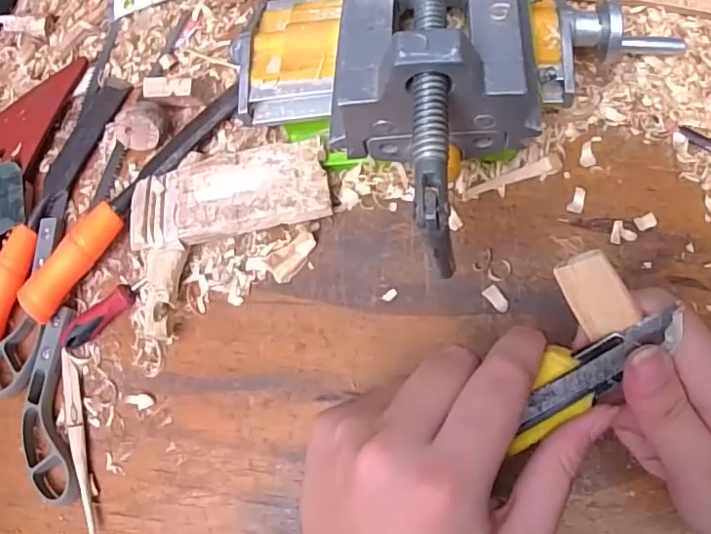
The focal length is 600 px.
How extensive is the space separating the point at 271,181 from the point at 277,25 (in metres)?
0.092

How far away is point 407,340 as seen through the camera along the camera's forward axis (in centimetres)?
30.7

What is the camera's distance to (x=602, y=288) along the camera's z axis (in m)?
0.198

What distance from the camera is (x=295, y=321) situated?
12.68 inches

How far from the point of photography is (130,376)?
1.085 ft

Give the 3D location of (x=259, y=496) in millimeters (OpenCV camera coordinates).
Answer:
(-55, 116, 297)

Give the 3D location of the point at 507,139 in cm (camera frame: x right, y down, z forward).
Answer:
(6.5, -5.7, 25.7)

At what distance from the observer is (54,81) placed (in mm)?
397

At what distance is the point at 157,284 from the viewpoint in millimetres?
326

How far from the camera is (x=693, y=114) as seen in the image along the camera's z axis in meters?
0.308

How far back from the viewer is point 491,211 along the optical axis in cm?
31.8

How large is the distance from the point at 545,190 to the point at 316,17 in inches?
6.39

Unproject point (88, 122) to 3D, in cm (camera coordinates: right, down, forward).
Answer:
(-19.2, -9.9, 38.4)

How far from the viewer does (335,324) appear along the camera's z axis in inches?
12.50
